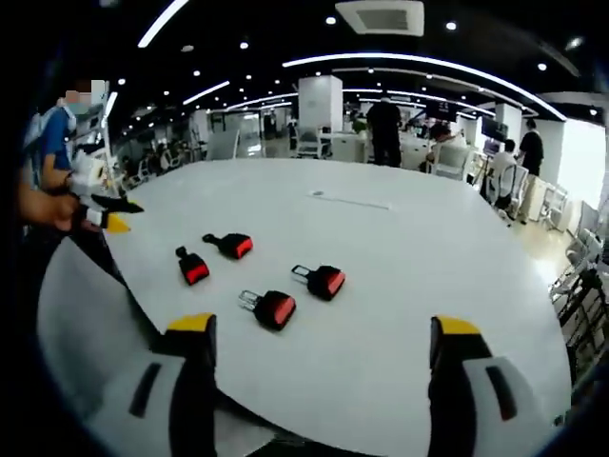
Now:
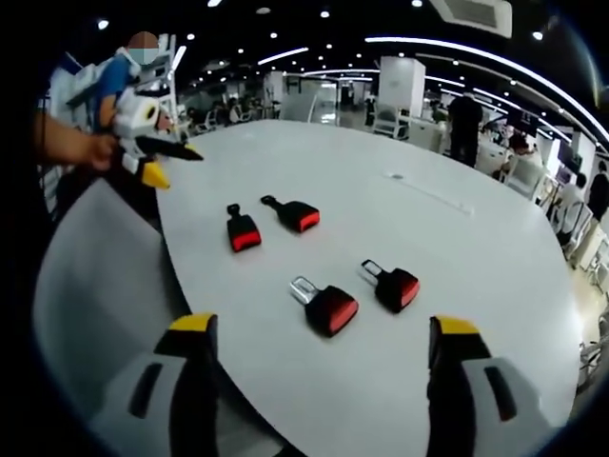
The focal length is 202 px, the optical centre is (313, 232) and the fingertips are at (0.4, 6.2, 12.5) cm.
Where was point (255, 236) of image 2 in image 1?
[203, 269]
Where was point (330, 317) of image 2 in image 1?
[275, 315]
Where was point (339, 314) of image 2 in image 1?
[281, 311]
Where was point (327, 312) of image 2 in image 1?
[271, 312]
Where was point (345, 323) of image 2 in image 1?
[288, 316]
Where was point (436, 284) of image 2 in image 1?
[364, 272]
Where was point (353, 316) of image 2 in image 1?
[293, 310]
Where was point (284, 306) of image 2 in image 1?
[237, 316]
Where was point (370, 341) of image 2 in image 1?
[312, 327]
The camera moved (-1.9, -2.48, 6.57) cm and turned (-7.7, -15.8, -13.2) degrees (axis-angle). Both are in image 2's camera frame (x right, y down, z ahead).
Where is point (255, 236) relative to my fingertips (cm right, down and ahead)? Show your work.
Same point in image 1: (203, 269)
Lens distortion: too large to triangulate
Depth by eye ≈ 31.3 cm
Right of the camera ≈ -9.3 cm
Down from the camera ≈ 0.6 cm
From the fingertips = (right, down, depth) - fingertips = (-9.3, 0.6, 31.3) - (0.4, 6.2, 12.5) = (-9.7, -5.6, 18.8) cm
Between the fingers? no
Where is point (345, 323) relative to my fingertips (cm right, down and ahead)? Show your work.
Same point in image 1: (288, 316)
Lens distortion: small
With the camera's turn undone = (288, 316) rotated by (7.7, 15.8, 13.2) degrees = (329, 284)
Shift in y = 284 - 323 = -39 px
Pixels from centre = 284 - 232 = 52 px
Depth = (focal length · move down - pixels from centre · move ahead) / shift = (202 · (-2.48) - 52 · 6.57) / (-39) = (-500.96 - 341.64) / (-39) = -842.6 / (-39) = 21.6 cm
Right of the camera ≈ 3.7 cm
Down from the camera ≈ 10.5 cm
From the fingertips = (right, down, depth) - fingertips = (3.7, 10.5, 21.6) - (0.4, 6.2, 12.5) = (3.3, 4.3, 9.1) cm
Between the fingers? no
